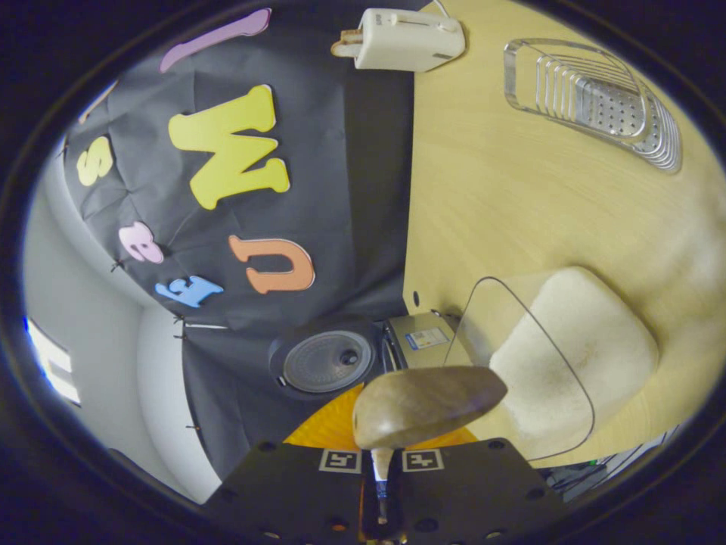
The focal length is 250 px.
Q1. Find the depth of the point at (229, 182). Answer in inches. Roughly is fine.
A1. 23

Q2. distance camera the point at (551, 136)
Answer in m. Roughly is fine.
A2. 0.17

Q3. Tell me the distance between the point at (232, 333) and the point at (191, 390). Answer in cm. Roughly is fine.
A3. 67

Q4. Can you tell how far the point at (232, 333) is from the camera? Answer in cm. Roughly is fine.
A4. 113

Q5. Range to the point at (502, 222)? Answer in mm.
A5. 316

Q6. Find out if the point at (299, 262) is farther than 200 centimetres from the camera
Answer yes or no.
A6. No

